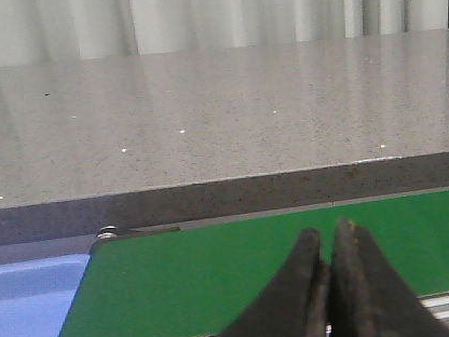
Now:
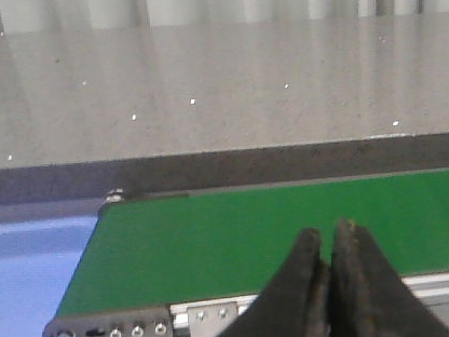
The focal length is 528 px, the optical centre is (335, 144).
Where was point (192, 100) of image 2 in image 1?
[182, 131]
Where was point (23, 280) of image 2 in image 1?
[17, 320]
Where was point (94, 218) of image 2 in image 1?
[86, 256]
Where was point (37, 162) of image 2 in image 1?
[28, 201]
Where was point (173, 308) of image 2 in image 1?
out of view
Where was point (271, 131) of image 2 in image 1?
[260, 159]
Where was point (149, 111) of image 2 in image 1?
[139, 144]
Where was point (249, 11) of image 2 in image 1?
[237, 36]
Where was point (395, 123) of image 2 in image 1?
[382, 146]
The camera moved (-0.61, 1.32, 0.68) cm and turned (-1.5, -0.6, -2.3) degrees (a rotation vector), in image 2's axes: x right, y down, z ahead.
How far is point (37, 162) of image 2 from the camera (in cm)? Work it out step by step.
Same point in image 1: (28, 201)
Lens distortion: small
Corrected for the turn = (28, 201) rotated by (1.5, 0.6, 2.3) degrees = (34, 175)
Disparity in y = 175 - 162 = 13 px
Pixels from centre = 175 - 144 = 31 px
Depth = (focal length * move down - pixels from centre * move ahead) / disparity = (528 * 1.32 - 31 * 0.68) / 13 = (696.96 - 21.08) / 13 = 675.88 / 13 = 52.0 cm
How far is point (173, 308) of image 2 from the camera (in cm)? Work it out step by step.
Same point in image 1: out of view, so can't triangulate
Depth: about 36.7 cm
